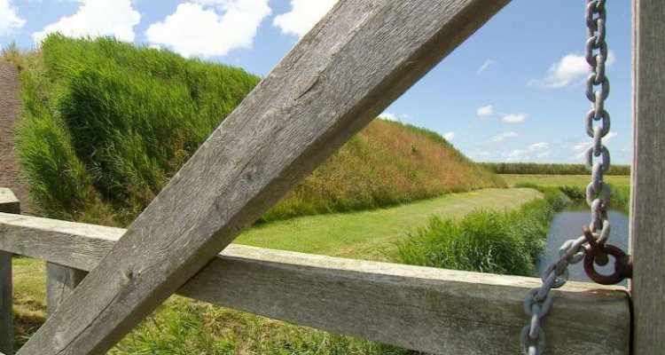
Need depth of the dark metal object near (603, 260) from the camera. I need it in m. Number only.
0.940
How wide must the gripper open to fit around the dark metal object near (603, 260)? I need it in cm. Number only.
6.7
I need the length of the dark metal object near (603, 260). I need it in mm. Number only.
110
